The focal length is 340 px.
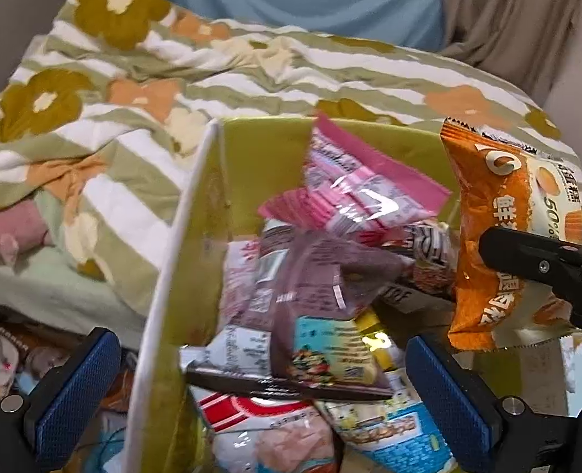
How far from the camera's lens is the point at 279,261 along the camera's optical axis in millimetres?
189

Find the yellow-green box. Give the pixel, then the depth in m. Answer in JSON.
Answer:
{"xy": [177, 250], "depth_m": 0.188}

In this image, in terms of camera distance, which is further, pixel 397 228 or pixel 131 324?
pixel 131 324

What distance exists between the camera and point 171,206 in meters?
0.538

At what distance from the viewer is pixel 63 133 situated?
0.565 metres

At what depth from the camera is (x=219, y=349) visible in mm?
177

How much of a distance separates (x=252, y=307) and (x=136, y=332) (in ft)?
1.731

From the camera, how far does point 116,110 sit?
65.1 centimetres

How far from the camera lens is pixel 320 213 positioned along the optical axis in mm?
233

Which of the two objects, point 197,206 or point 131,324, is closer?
point 197,206

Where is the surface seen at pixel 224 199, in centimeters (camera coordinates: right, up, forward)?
(-5.8, 3.3, 29.4)

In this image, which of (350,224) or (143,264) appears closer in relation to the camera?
(350,224)

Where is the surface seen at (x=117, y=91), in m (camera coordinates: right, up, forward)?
(-0.458, 0.393, 0.767)

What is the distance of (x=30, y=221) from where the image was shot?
50.1cm

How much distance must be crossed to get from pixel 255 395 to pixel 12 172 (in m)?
0.647

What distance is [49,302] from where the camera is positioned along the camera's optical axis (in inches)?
22.39

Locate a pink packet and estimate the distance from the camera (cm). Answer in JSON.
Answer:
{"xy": [348, 194], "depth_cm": 23.1}

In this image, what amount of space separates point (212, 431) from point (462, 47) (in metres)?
1.443

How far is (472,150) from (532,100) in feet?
4.579
